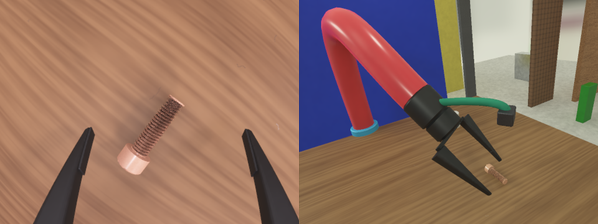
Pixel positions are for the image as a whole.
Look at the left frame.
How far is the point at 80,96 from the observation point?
14.1cm

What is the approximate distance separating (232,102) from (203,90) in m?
0.022

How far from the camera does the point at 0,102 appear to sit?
14.8cm

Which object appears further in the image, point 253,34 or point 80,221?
point 80,221

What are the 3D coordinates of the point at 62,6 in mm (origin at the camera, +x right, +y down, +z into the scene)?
(-70, -82, 138)

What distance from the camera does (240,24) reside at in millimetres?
127

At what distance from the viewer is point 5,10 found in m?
0.144

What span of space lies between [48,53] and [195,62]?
0.109 m

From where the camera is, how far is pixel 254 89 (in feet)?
0.424

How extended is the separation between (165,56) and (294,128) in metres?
0.110

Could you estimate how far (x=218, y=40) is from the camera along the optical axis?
13.0 centimetres

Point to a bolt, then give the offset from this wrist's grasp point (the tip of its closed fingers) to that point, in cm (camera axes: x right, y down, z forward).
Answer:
(148, 139), offset (-1.2, 0.4, 0.2)

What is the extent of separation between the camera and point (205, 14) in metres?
0.129

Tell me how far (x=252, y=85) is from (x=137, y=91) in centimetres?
7.9

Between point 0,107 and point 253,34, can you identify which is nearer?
point 253,34

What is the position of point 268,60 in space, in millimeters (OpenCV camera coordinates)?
(84, -37, 127)

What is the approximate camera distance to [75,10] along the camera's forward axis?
0.137m
